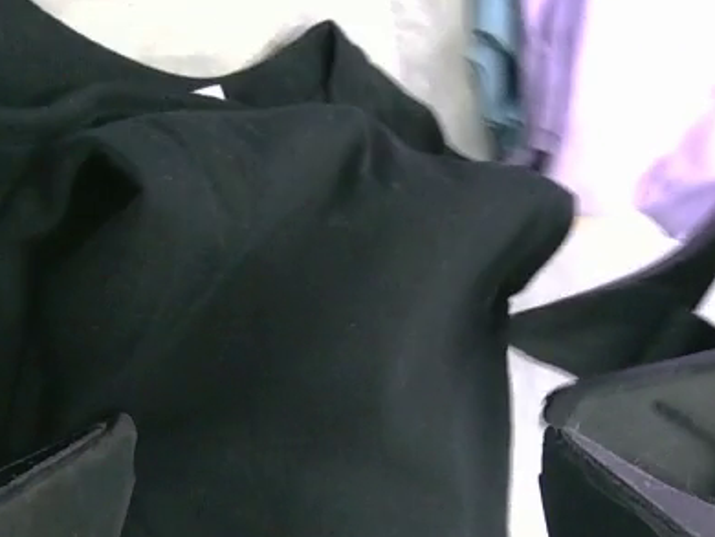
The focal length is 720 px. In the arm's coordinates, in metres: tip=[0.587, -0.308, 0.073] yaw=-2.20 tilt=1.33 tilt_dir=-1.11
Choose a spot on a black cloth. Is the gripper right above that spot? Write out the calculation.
Black cloth: at (39, 239)
Where the gripper would land: (172, 439)
Error right in the picture: about -0.041 m
Error up in the picture: about 0.037 m
Picture right, in the arm's axes = (cos(yaw), sin(yaw)) = (cos(-2.20), sin(-2.20)) = (-0.589, -0.808)
Picture up, in the arm's axes = (-sin(yaw), cos(yaw)) = (0.808, -0.589)
Move = error right * picture right + error up * picture up = -0.041 * (-0.589, -0.808) + 0.037 * (0.808, -0.589) = (0.054, 0.011) m
Target = tip + move = (0.587, -0.308) + (0.054, 0.011) = (0.641, -0.297) m
Distance to move = sqrt(0.054^2 + 0.011^2) = 0.055 m
Lined up (within 0.02 m)? 0.055 >= 0.02, so no
